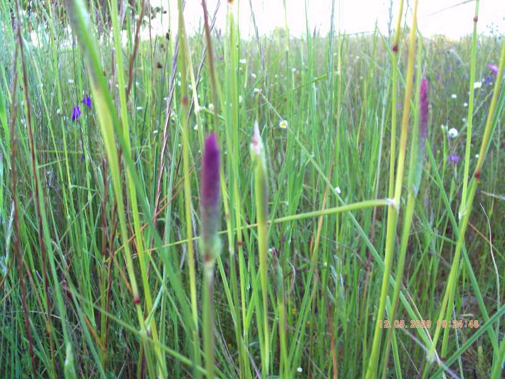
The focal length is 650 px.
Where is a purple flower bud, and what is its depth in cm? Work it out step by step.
Location: (421, 134)
Edges: (416, 194), (425, 78)
Apparent size = √((425 - 416)² + (194 - 78)²) = 116 px
Actual size ≈ 4.8 cm
Depth = focal length × actual size / apparent size = 650 × 4.8 / 116 = 26.9 cm
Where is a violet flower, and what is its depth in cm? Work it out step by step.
Location: (210, 189)
Edges: (206, 252), (213, 131)
Apparent size = √((213 - 206)² + (252 - 131)²) = 121 px
Actual size ≈ 3.6 cm
Depth = focal length × actual size / apparent size = 650 × 3.6 / 121 = 19.3 cm
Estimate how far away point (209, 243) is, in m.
0.200
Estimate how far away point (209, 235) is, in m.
0.200
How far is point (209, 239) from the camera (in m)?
0.200
